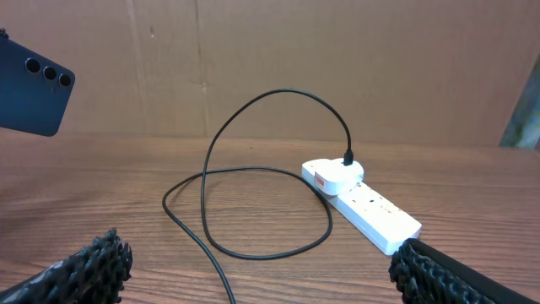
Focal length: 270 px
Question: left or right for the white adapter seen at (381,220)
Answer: Right.

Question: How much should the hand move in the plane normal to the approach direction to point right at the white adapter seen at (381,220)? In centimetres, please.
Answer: 14.4cm right, 15.4cm down.

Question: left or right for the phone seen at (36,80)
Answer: Left.

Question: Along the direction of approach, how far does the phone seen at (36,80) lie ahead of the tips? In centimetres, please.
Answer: 18.9cm.

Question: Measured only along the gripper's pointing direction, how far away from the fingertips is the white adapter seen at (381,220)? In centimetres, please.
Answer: 20.8cm.

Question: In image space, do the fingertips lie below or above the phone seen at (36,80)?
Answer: Below.

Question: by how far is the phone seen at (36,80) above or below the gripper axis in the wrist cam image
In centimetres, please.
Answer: 2.5cm up.

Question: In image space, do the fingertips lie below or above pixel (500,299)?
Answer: Above.

